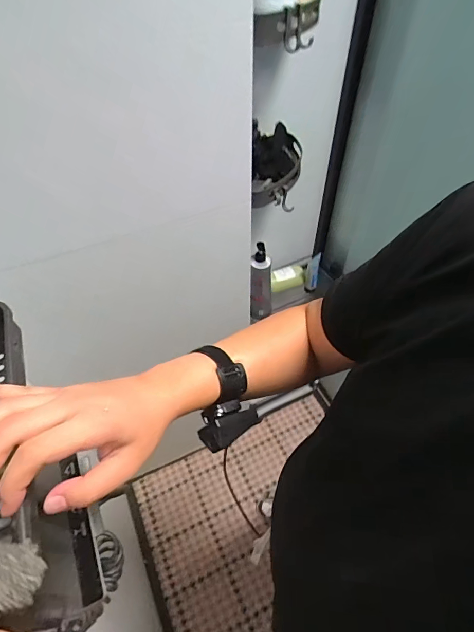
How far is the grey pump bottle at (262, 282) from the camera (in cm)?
111.6
